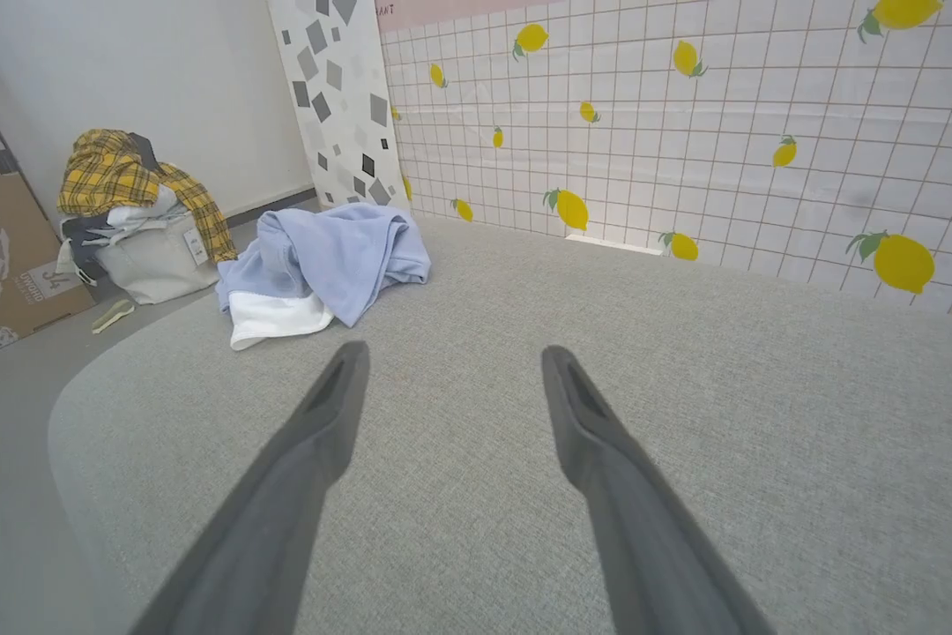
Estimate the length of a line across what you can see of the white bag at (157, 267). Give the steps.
True span ≈ 23.5 cm
Opposite edges: (144, 230), (169, 299)
Span in pixels = √((169 - 144)² + (299 - 230)²) = 73 px
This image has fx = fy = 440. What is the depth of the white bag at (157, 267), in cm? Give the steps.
Depth = focal length · true span / span in pixels = 440 · 23.5 / 73 = 141.6 cm
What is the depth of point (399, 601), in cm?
20.0
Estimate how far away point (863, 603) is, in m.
0.163
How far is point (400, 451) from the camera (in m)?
0.265
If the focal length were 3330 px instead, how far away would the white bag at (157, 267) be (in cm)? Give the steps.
Depth = focal length · true span / span in pixels = 3330 · 23.5 / 73 = 1072.0 cm
